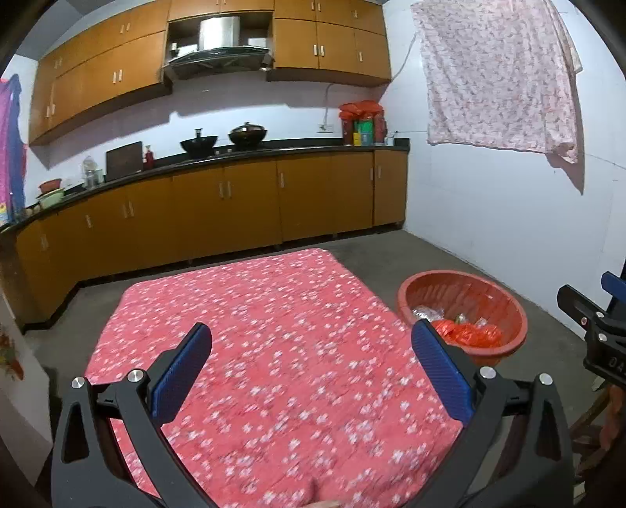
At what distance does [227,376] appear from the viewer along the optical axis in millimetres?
269

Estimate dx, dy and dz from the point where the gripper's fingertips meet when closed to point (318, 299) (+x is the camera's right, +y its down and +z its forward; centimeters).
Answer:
(1.1, 4.7, 29.9)

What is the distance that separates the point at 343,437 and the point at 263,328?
20.9 centimetres

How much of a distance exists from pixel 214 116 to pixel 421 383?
88.91 inches

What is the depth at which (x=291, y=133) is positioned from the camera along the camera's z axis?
2027mm

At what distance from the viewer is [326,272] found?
0.520 m

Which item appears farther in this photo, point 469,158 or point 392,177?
point 392,177

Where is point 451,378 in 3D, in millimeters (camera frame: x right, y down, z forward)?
(50, 45, 68)

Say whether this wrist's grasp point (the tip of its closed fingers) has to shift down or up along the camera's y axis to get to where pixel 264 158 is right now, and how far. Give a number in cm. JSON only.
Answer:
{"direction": "up", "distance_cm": 69.2}

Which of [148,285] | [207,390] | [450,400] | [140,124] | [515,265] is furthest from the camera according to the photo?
[140,124]

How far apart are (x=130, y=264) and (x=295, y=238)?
52.83 inches

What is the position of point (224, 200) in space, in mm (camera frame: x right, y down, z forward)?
(-605, -373, 1561)

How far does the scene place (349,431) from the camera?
19.9 centimetres

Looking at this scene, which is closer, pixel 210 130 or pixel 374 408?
pixel 374 408

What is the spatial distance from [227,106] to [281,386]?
2200 mm

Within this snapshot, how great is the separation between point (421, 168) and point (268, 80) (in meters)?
1.561

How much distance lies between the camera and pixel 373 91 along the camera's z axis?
205.6cm

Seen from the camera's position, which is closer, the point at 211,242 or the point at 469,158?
the point at 469,158

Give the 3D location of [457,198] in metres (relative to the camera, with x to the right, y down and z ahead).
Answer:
(1.038, -0.399, 1.477)

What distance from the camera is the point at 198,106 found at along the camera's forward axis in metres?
1.651

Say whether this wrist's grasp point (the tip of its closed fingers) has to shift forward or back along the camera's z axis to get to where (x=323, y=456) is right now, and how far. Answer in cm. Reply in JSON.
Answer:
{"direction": "forward", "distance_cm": 4.3}

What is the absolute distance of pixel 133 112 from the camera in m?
1.434

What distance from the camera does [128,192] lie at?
128.2 centimetres

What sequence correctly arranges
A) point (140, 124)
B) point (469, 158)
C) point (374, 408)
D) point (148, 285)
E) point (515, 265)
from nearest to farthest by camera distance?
1. point (374, 408)
2. point (148, 285)
3. point (515, 265)
4. point (469, 158)
5. point (140, 124)

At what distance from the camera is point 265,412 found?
225 millimetres

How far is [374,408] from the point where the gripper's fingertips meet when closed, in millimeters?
179

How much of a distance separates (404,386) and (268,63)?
2222 millimetres
